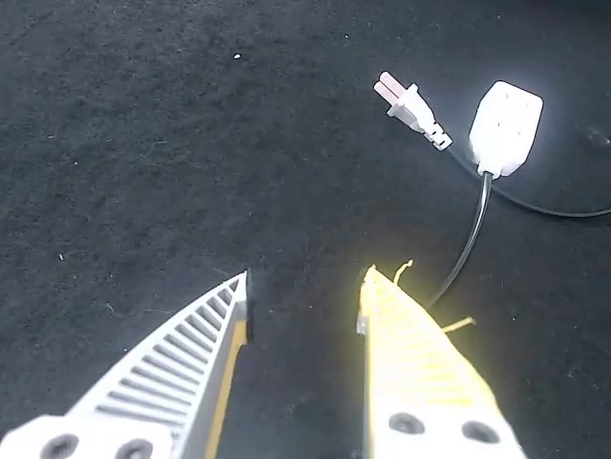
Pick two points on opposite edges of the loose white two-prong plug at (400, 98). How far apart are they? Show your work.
Physical span ≈ 4.7 cm
Edges: (377, 82), (441, 127)
Span in pixels = sqrt((441 - 377)^2 + (127 - 82)^2) = 78 px
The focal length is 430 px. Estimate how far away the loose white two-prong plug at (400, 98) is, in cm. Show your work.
Distance = focal length * physical span / span in pixels = 430 * 4.7 / 78 = 25.9 cm
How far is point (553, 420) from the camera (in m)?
0.196
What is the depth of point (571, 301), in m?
0.225
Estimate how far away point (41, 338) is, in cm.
18.3
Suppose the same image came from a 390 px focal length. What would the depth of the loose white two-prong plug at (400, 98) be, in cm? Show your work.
Distance = focal length * physical span / span in pixels = 390 * 4.7 / 78 = 23.5 cm
